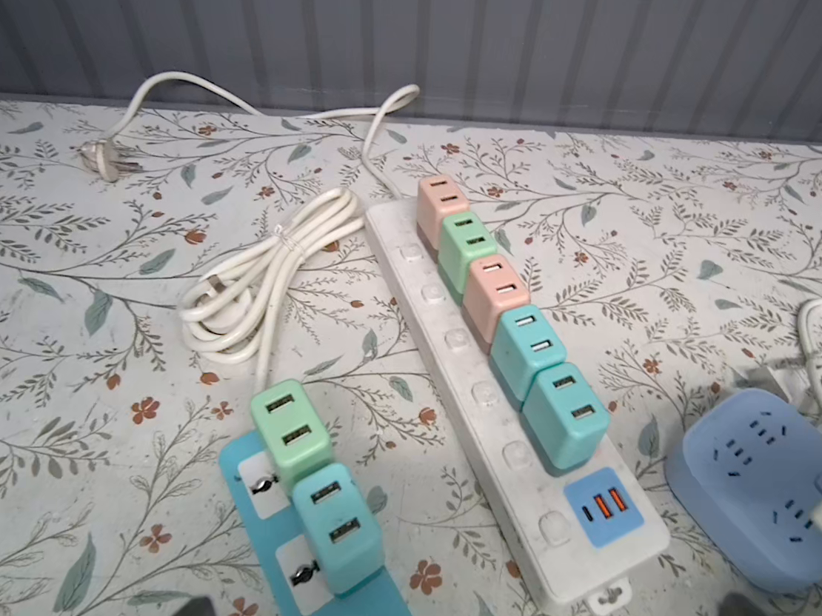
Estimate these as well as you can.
Operator: If the camera had to face the white power strip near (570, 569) squarely, which way would it rotate, right or left?
Robot: right
Operator: If the white power strip were pushed straight toward the teal adapter block near (338, 520), which way would it move from the camera's view, right or left?
Robot: left
